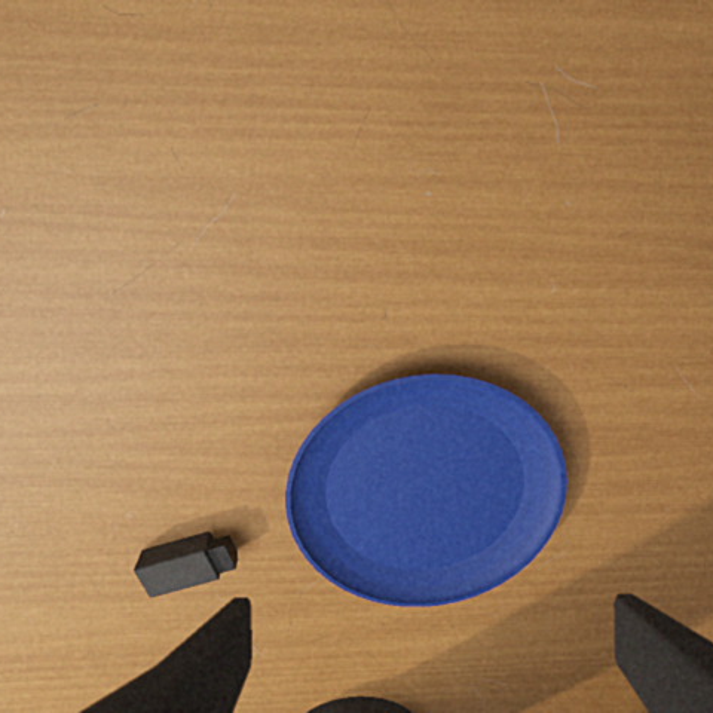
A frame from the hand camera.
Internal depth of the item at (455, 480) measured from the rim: 0.8 cm
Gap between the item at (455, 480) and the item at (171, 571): 3.3 cm
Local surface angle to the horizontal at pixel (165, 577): 0°
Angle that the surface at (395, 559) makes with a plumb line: 89°
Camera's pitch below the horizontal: 66°
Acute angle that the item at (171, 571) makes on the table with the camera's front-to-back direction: 76°
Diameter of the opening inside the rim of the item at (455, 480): 13.6 cm
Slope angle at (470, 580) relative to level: 23°
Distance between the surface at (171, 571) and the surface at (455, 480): 14.9 cm
